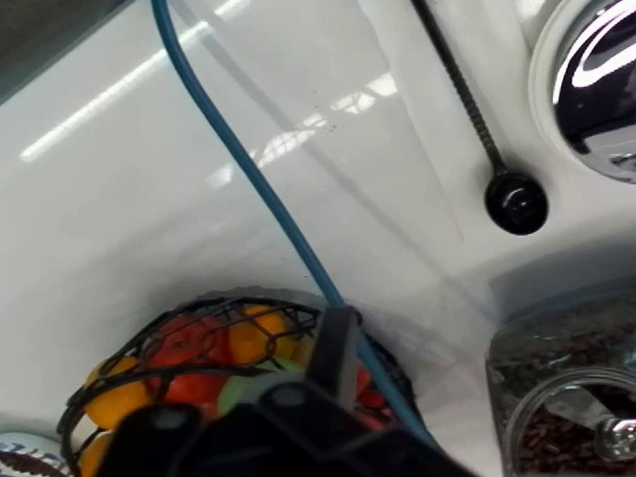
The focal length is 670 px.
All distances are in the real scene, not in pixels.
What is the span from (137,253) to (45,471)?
0.35 meters

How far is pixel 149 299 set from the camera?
1.917ft

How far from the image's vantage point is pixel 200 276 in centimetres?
55.7

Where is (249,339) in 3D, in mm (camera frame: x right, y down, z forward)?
(-49, 75, 503)

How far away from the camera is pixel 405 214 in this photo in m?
0.47

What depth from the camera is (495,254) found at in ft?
1.57

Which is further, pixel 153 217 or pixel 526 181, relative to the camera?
pixel 153 217

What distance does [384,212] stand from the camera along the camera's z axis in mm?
473

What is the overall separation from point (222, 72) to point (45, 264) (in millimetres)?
254

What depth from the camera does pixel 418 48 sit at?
385 millimetres

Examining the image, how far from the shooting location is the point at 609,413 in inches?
15.04

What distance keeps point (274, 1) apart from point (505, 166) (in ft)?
0.55

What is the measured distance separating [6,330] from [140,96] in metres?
0.31

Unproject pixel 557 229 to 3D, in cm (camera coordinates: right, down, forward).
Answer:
(16.8, -0.6, 45.2)

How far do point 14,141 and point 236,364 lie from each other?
0.715 ft

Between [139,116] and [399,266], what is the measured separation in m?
0.21

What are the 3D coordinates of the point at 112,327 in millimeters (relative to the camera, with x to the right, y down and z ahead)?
(-179, 79, 619)

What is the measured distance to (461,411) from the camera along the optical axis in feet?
2.02

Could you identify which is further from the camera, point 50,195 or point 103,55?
point 50,195

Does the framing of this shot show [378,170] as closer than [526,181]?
No

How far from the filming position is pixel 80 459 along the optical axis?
573 millimetres

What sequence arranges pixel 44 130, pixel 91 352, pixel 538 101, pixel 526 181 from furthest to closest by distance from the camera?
pixel 91 352
pixel 44 130
pixel 526 181
pixel 538 101

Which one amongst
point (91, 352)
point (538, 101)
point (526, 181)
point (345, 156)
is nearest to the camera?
point (538, 101)
